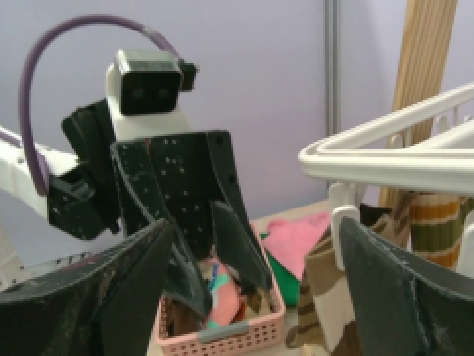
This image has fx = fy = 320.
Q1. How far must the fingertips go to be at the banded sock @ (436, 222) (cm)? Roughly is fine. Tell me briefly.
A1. 25 cm from the fingertips.

